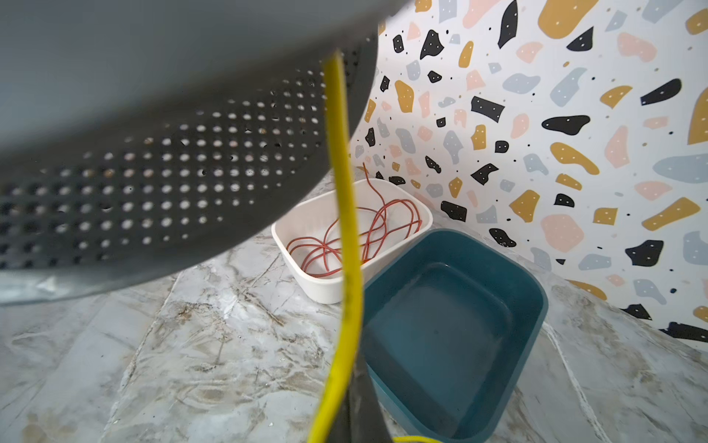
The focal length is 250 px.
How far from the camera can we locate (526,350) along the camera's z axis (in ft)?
0.813

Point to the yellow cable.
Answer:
[345, 229]

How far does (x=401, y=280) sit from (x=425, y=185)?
0.867 feet

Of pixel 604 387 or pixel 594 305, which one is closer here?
pixel 604 387

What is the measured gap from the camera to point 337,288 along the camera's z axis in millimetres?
315

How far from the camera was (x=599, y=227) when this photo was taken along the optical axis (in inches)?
14.49

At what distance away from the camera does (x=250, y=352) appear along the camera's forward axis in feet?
0.993

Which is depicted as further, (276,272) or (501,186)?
(501,186)

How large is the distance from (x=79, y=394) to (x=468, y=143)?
619 millimetres

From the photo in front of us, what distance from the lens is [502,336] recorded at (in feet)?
1.061

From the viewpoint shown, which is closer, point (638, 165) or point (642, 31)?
point (642, 31)

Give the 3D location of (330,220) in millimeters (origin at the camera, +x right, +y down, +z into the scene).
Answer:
(-32, 2, 465)

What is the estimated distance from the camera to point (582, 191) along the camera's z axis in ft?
1.201

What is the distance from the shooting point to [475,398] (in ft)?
0.882

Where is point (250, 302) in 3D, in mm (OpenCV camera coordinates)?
(-138, 110, 352)

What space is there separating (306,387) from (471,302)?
0.815ft

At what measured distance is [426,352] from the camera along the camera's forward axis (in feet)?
1.005

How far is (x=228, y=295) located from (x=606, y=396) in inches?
18.86
